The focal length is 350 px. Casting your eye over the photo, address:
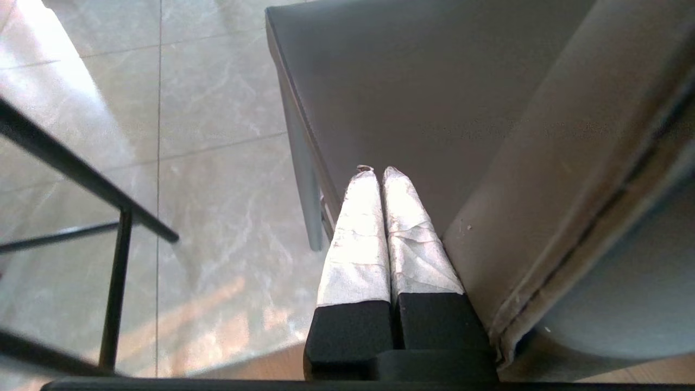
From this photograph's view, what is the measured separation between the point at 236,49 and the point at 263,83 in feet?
0.835

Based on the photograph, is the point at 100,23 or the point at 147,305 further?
the point at 100,23

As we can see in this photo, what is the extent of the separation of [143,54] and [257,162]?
76.3 centimetres

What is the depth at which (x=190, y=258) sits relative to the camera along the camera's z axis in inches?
33.46

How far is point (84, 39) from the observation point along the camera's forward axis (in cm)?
140.6

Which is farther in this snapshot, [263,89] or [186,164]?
[263,89]

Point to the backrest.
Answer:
[570, 163]

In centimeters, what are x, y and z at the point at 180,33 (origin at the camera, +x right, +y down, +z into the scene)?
(-67.8, -66.9, 141.7)

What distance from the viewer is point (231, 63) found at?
1299mm

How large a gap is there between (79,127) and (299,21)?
1103 millimetres

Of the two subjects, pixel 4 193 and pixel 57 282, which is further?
pixel 4 193

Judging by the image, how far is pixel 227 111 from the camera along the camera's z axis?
115.1 cm

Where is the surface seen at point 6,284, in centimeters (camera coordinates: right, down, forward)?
(-79.4, 19.8, 81.2)

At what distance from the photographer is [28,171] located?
40.10 inches

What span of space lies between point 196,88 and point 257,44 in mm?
311

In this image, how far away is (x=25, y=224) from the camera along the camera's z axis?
2.999ft

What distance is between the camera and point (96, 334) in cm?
74.8

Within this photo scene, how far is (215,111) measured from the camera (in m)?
1.152
